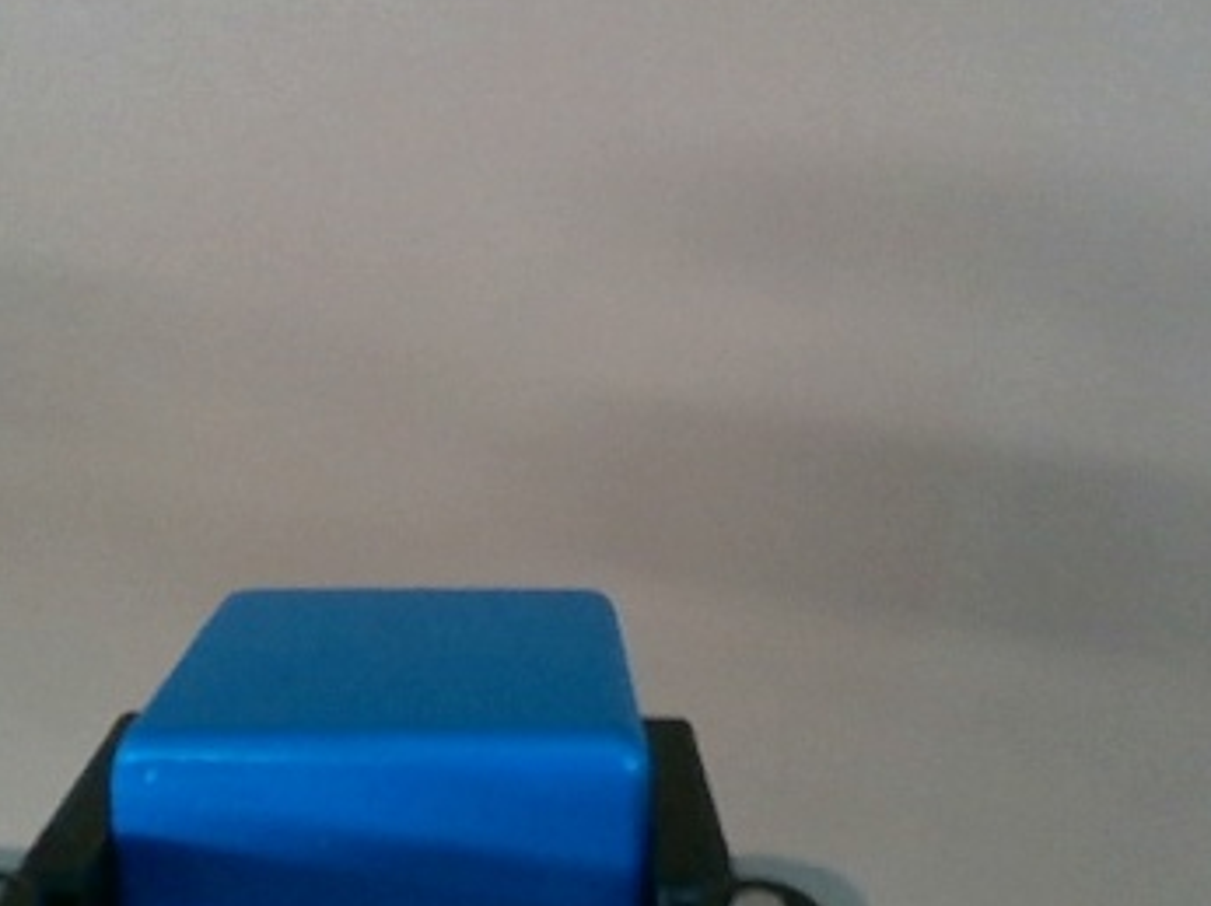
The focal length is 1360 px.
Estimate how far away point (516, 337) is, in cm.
40.0
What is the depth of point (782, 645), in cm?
41.5
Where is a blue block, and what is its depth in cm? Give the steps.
Location: (379, 792)
Endpoints: (120, 862), (645, 862)
Span in the image = 645 - 120 = 525 px
Actual span ~ 4.9 cm
Depth = focal length * actual span / span in the image = 1360 * 4.9 / 525 = 12.7 cm
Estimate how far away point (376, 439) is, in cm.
41.2
